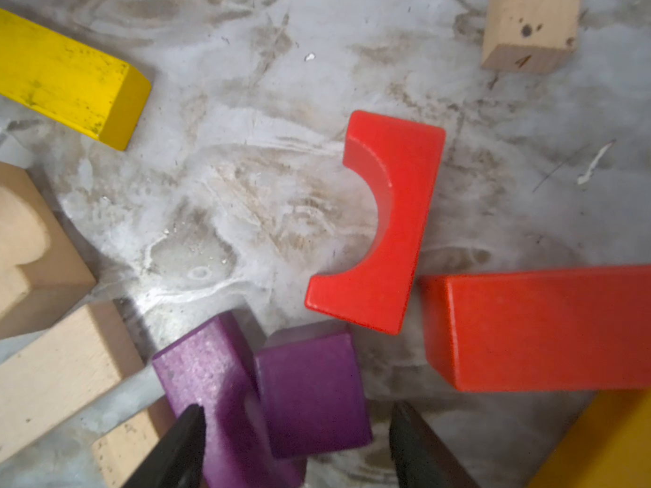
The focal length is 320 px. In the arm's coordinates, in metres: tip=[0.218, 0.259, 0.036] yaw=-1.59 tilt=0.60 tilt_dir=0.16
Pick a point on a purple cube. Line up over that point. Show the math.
Purple cube: pixel (307, 368)
Where the gripper would land: (301, 420)
Error right in the image ≈ 0.003 m
Error up in the image ≈ 0.016 m
Image right, in the arm's axes = (cos(yaw), sin(yaw)) = (cos(-1.59), sin(-1.59)) = (-0.019, -1.000)
Image up, in the arm's axes = (-sin(yaw), cos(yaw)) = (1.000, -0.019)
Move = error right · image right + error up · image up = 0.003 · (-0.019, -1.000) + 0.016 · (1.000, -0.019) = (0.016, -0.003) m
New position = tip + move = (0.218, 0.259) + (0.016, -0.003) = (0.234, 0.256) m
Length of the move = √(0.016² + (-0.003)²) = 0.016 m
Lined up before moving (within 0.02 m)? 0.016 < 0.02, so yes
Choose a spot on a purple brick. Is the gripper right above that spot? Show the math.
Purple brick: pixel (204, 368)
Where the gripper would land: (301, 420)
Error right in the image ≈ -0.034 m
Error up in the image ≈ 0.011 m
Image right, in the arm's axes = (cos(yaw), sin(yaw)) = (cos(-1.59), sin(-1.59)) = (-0.019, -1.000)
Image up, in the arm's axes = (-sin(yaw), cos(yaw)) = (1.000, -0.019)
Move = error right · image right + error up · image up = -0.034 · (-0.019, -1.000) + 0.011 · (1.000, -0.019) = (0.012, 0.034) m
New position = tip + move = (0.218, 0.259) + (0.012, 0.034) = (0.230, 0.293) m
Length of the move = √(0.012² + 0.034²) = 0.036 m
Lined up (within 0.02 m)? 0.036 ≥ 0.02, so no
